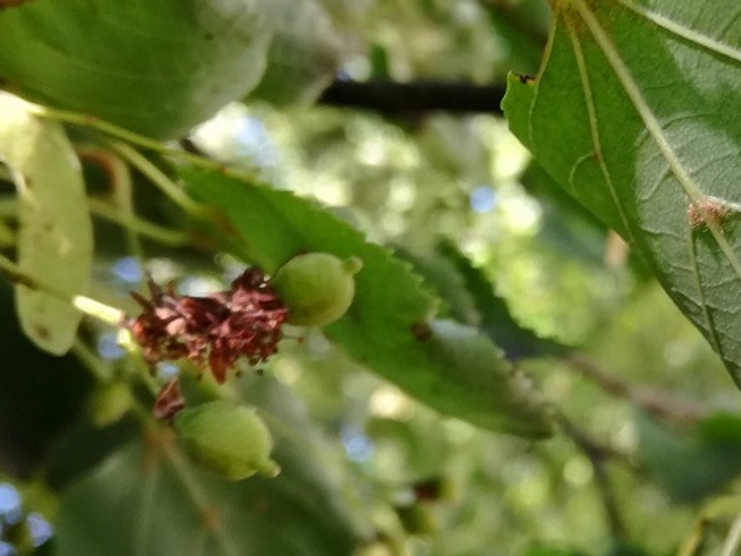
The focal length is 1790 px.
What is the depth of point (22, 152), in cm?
12.4
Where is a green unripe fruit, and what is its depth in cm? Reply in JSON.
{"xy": [226, 439], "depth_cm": 11.6}
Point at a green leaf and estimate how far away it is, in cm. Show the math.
Position in the image: (381, 307)
Edges: (185, 171), (545, 433)
Apparent size = √((545 − 185)² + (433 − 171)²) = 445 px
Physical size ≈ 3.3 cm
Depth = focal length × physical size ÷ apparent size = 1790 × 3.3 ÷ 445 = 13.3 cm
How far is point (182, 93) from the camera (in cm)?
12.8
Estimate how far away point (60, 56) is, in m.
0.12
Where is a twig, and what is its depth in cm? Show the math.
Position in the image: (414, 97)
Edges: (319, 95), (501, 98)
Apparent size = √((501 − 319)² + (98 − 95)²) = 182 px
Physical size ≈ 1.8 cm
Depth = focal length × physical size ÷ apparent size = 1790 × 1.8 ÷ 182 = 17.7 cm
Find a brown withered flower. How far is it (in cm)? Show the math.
Position in the image: (210, 326)
Edges: (130, 332), (286, 318)
Apparent size = √((286 − 130)² + (332 − 318)²) = 157 px
Physical size ≈ 1.1 cm
Depth = focal length × physical size ÷ apparent size = 1790 × 1.1 ÷ 157 = 12.5 cm
